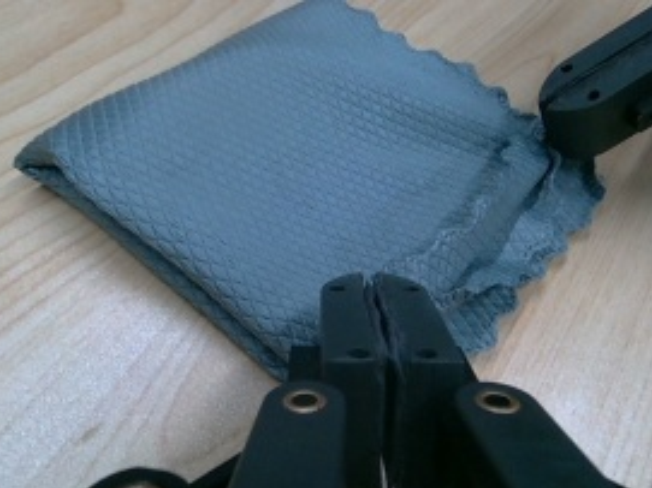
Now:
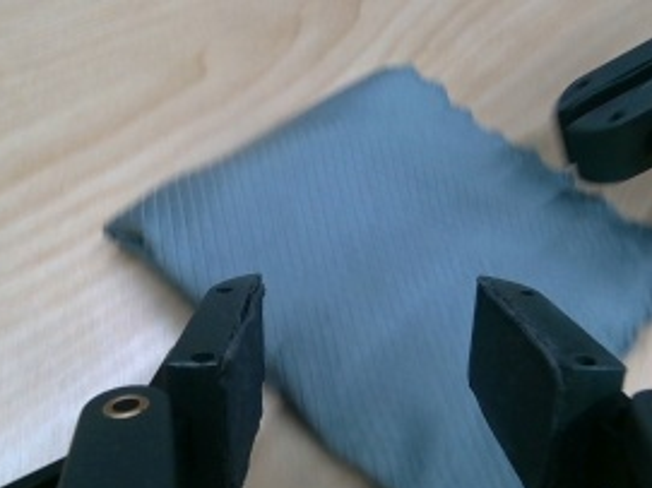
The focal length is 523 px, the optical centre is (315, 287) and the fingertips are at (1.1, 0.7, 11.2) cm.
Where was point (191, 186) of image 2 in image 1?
[105, 109]
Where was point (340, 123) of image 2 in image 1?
[265, 48]
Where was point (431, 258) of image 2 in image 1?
[363, 177]
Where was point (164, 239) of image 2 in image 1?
[78, 162]
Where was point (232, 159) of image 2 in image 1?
[149, 83]
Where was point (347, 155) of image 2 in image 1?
[273, 78]
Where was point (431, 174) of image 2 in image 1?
[363, 94]
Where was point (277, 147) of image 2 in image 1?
[199, 72]
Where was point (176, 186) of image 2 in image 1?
[91, 109]
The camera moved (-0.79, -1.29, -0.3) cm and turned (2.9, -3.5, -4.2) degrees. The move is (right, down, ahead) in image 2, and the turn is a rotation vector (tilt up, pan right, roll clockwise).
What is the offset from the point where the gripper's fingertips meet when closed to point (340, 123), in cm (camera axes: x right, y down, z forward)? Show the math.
Match in image 1: (265, 48)
Lens distortion: small
With the camera's turn undone = (265, 48) rotated by (-2.9, 3.5, 4.2) degrees = (314, 78)
Parallax in y = 78 - 123 = -45 px
Pixels from centre = 78 - 287 = -209 px
Depth = (focal length * move down - pixels from centre * move ahead) / parallax = (523 * (-1.29) - (-209) * (-0.3)) / (-45) = (-674.67 - 62.7) / (-45) = -737.37 / (-45) = 16.4 cm
Right of the camera = (x - centre x) * depth / focal length = (340 - 315) * 16.4 / 523 = 0.8 cm
Down from the camera = (y - centre y) * depth / focal length = (123 - 287) * 16.4 / 523 = -5.1 cm
From the fingertips = (right, down, depth) - fingertips = (0.8, -5.1, 16.4) - (1.1, 0.7, 11.2) = (-0.3, -5.8, 5.2) cm
If I closed now, would that point be between the fingertips? no
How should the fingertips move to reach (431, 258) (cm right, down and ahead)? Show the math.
Match in image 1: (363, 177)
Lens distortion: small
With the camera's turn undone = (363, 177) rotated by (-2.9, 3.5, 4.2) degrees = (402, 209)
Parallax in y = 209 - 258 = -49 px
Pixels from centre = 209 - 287 = -78 px
Depth = (focal length * move down - pixels from centre * move ahead) / parallax = (523 * (-1.29) - (-78) * (-0.3)) / (-49) = (-674.67 - 23.4) / (-49) = -698.07 / (-49) = 14.2 cm
Right of the camera = (x - centre x) * depth / focal length = (431 - 315) * 14.2 / 523 = 3.1 cm
Down from the camera = (y - centre y) * depth / focal length = (258 - 287) * 14.2 / 523 = -0.8 cm
From the fingertips = (right, down, depth) - fingertips = (3.1, -0.8, 14.2) - (1.1, 0.7, 11.2) = (2.0, -1.5, 3.0) cm
If I closed now, would that point be between the fingertips? no
